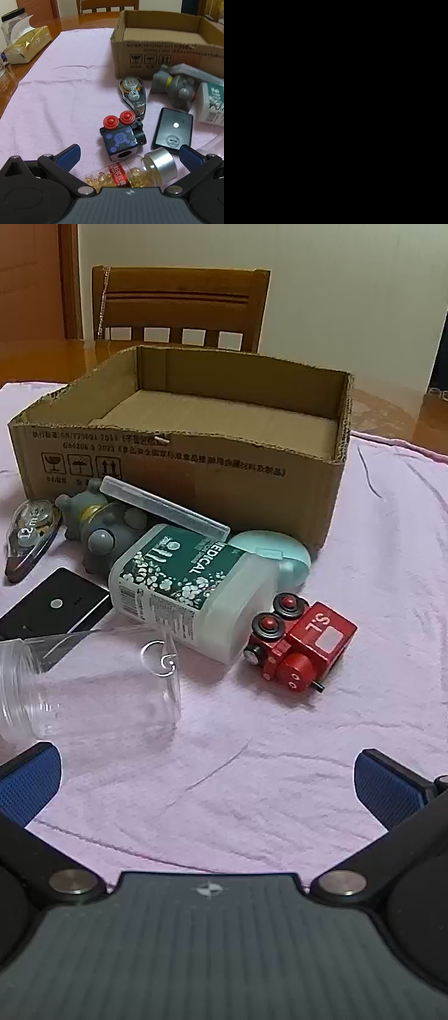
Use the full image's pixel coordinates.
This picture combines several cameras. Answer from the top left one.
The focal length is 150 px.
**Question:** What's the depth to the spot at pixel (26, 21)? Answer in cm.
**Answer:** 34.7 cm

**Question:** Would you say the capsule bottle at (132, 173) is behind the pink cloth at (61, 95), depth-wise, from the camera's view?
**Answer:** no

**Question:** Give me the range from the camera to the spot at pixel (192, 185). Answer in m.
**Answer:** 0.058 m

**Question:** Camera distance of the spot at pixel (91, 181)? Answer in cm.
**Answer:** 13.2 cm

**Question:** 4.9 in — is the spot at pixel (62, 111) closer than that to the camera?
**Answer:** no

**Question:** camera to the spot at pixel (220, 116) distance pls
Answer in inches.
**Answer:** 6.6 in

